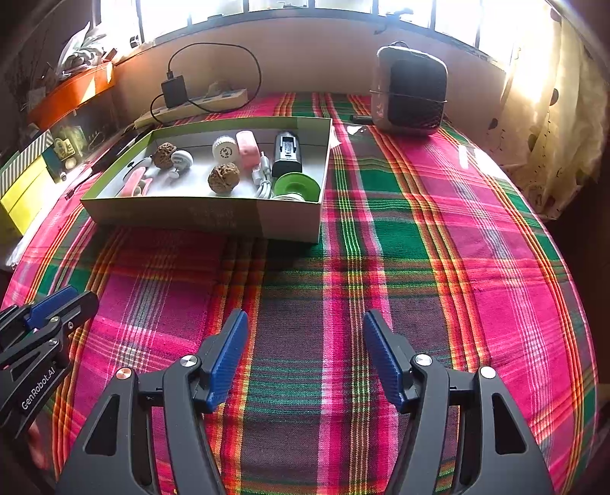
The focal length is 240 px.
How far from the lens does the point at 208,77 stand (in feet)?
1.31

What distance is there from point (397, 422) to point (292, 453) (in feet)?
0.17

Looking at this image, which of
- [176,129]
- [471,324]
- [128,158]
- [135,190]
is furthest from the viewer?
[176,129]

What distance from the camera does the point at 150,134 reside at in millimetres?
236

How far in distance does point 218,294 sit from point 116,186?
0.21 m

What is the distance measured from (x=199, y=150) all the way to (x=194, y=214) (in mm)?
152

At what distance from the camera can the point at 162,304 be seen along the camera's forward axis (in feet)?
0.42

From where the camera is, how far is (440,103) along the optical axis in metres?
0.24

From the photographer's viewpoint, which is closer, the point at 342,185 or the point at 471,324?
the point at 471,324

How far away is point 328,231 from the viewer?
165 mm

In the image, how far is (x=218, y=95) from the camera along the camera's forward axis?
37.6 cm

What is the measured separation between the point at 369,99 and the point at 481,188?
1.114ft

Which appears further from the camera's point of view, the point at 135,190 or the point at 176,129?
the point at 176,129

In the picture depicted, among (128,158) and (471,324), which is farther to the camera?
(128,158)

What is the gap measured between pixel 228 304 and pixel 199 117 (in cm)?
40.0

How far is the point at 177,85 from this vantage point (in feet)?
1.08

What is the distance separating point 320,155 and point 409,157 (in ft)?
0.36

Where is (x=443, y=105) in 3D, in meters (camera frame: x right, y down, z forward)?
(0.202, -0.216, 0.241)

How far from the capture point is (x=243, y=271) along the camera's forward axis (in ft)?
0.48

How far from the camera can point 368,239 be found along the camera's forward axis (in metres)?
0.16

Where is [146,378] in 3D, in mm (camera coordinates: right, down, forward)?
(-58, 46, 64)

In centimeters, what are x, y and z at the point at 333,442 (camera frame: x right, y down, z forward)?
(1.4, 8.8, 8.4)

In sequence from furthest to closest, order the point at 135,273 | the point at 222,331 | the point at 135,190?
the point at 135,190
the point at 135,273
the point at 222,331
